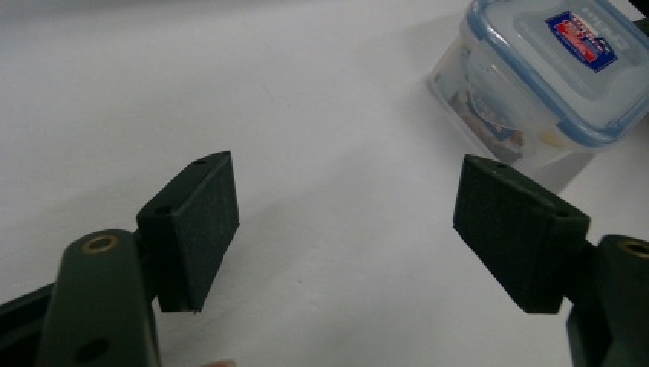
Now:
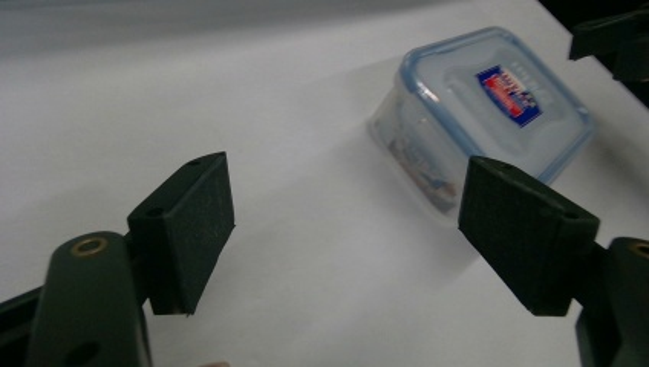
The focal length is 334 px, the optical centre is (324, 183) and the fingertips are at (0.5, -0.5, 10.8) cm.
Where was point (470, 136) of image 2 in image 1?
[544, 79]
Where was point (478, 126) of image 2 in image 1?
[551, 70]
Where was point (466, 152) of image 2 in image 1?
[540, 96]
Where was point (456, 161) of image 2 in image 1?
[529, 106]
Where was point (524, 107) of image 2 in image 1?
[598, 52]
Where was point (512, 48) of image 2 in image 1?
out of view
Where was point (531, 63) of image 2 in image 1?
[603, 9]
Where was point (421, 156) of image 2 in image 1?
[487, 106]
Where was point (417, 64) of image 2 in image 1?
[485, 10]
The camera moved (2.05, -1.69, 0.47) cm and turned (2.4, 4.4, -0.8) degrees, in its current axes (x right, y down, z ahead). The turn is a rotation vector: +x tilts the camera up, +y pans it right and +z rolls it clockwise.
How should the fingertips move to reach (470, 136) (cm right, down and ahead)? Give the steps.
In image 1: (544, 79)
Lens distortion: small
Without the rotation = (544, 79) rotated by (-2.4, -4.4, 0.8) degrees = (508, 101)
Disparity in x = 508 - 470 = 38 px
Pixels from centre = 508 - 324 = 184 px
Depth = (focal length * move right - pixels from centre * move ahead) / disparity = (334 * 2.05 - 184 * 0.47) / 38 = (684.7 - 86.48) / 38 = 598.22 / 38 = 15.7 cm
Right of the camera = (x - centre x) * depth / focal length = (470 - 324) * 15.7 / 334 = 6.9 cm
Down from the camera = (y - centre y) * depth / focal length = (136 - 183) * 15.7 / 334 = -2.2 cm
From the fingertips = (right, down, depth) - fingertips = (6.9, -2.2, 15.7) - (0.5, -0.5, 10.8) = (6.4, -1.7, 4.9) cm
Between the fingers? no
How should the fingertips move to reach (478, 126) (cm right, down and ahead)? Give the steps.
In image 1: (551, 70)
Lens distortion: small
Without the rotation = (551, 70) rotated by (-2.4, -4.4, 0.8) degrees = (514, 93)
Disparity in x = 514 - 478 = 36 px
Pixels from centre = 514 - 324 = 190 px
Depth = (focal length * move right - pixels from centre * move ahead) / disparity = (334 * 2.05 - 190 * 0.47) / 36 = (684.7 - 89.3) / 36 = 595.4 / 36 = 16.5 cm
Right of the camera = (x - centre x) * depth / focal length = (478 - 324) * 16.5 / 334 = 7.6 cm
Down from the camera = (y - centre y) * depth / focal length = (126 - 183) * 16.5 / 334 = -2.8 cm
From the fingertips = (right, down, depth) - fingertips = (7.6, -2.8, 16.5) - (0.5, -0.5, 10.8) = (7.1, -2.3, 5.7) cm
Between the fingers? no
